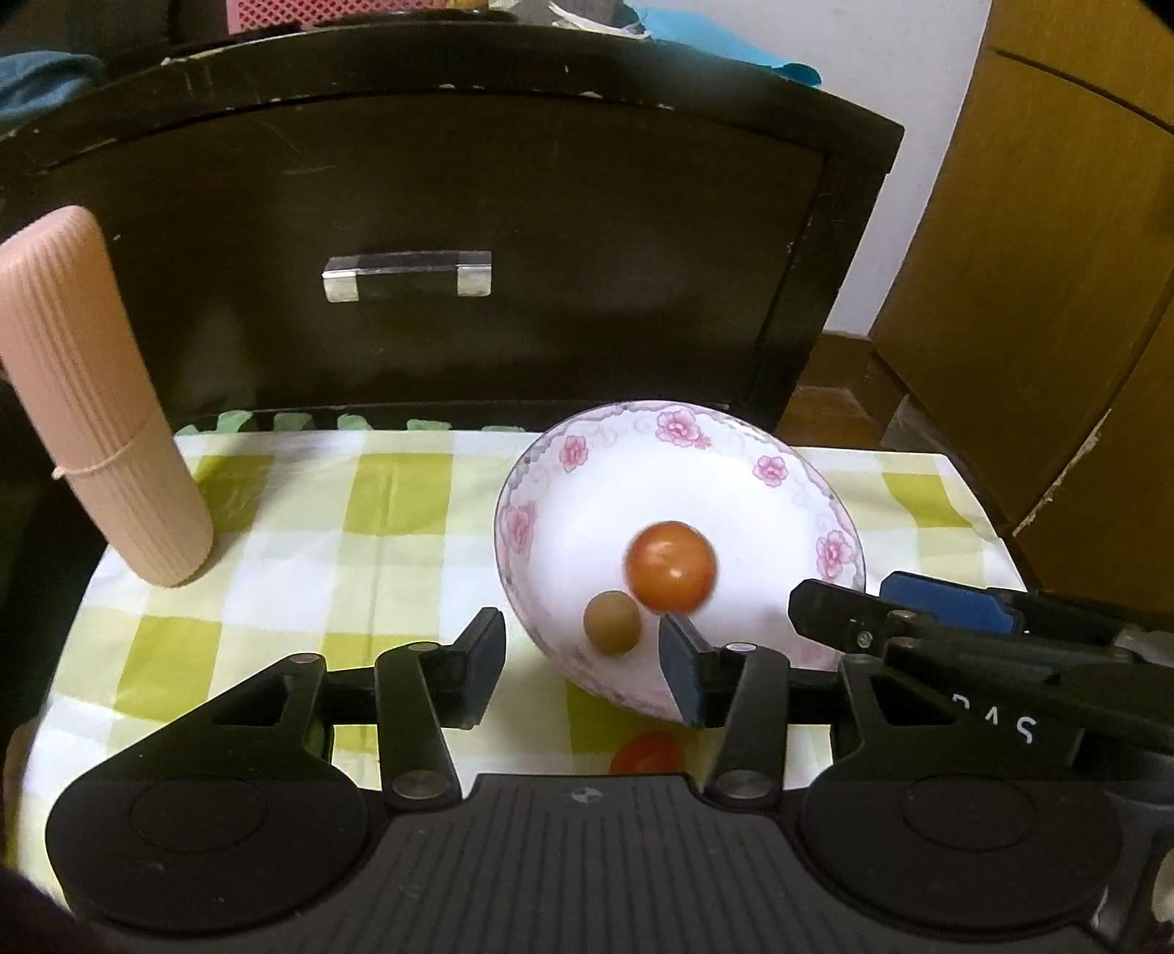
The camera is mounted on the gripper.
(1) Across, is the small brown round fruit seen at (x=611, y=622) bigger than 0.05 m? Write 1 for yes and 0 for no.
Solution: 0
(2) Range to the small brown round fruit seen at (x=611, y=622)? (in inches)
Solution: approx. 9.4 in
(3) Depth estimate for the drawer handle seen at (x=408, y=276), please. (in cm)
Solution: approx. 26.2 cm
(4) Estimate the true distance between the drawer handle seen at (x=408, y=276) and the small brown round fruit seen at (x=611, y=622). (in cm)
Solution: approx. 20.2 cm
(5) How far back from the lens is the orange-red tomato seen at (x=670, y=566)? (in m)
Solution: approx. 0.251 m
